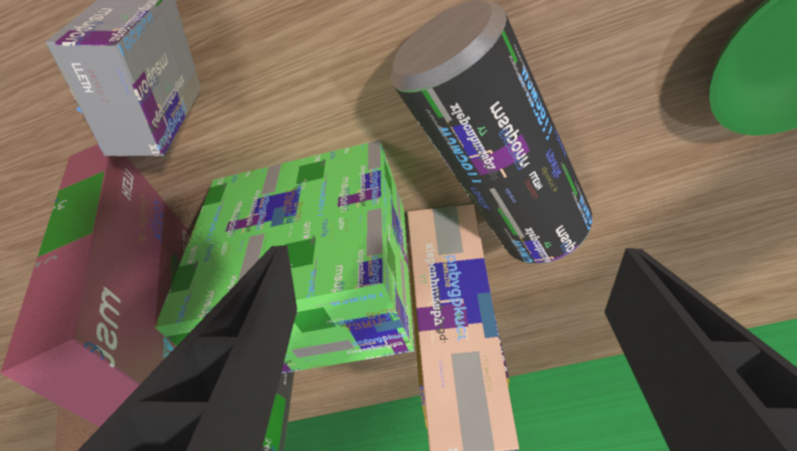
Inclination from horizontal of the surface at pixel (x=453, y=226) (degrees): 75 degrees
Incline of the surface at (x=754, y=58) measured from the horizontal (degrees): 0 degrees
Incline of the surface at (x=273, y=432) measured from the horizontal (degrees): 90 degrees
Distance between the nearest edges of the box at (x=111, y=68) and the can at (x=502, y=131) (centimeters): 9 centimetres
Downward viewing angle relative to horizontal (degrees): 45 degrees
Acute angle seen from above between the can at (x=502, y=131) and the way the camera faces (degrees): 29 degrees
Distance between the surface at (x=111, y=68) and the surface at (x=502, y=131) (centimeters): 15 centimetres
